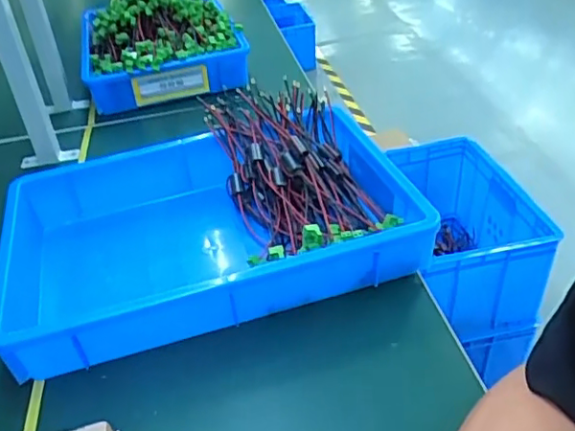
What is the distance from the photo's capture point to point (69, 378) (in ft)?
1.74

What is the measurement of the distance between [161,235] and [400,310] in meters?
0.30

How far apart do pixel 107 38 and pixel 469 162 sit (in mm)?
771

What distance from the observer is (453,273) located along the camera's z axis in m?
1.02

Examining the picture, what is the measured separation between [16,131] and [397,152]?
2.404ft

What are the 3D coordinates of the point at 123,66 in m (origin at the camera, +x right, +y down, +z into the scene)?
(-0.243, -0.220, 0.846)

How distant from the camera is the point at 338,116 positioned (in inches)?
27.19

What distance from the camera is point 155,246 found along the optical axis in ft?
2.22

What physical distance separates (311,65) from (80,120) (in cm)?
135.0

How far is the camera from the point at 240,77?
879mm

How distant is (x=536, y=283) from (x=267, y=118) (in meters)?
0.64

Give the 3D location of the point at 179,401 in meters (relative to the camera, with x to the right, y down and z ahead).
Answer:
(-0.096, 0.167, 0.516)

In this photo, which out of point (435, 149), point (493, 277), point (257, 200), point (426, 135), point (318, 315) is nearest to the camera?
point (318, 315)

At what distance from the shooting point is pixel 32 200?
67.4 cm

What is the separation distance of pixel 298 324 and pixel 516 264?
0.61 m

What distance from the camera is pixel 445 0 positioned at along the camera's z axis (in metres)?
2.56

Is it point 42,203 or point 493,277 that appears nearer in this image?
point 42,203

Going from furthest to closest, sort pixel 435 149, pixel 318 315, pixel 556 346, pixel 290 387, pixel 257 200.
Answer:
pixel 435 149
pixel 257 200
pixel 318 315
pixel 290 387
pixel 556 346

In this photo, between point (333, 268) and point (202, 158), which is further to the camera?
point (202, 158)

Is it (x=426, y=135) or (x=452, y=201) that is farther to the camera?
(x=426, y=135)

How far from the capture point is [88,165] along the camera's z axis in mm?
692

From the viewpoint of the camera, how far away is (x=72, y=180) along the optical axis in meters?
0.69

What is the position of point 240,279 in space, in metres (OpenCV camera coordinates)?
(-0.042, 0.057, 0.516)
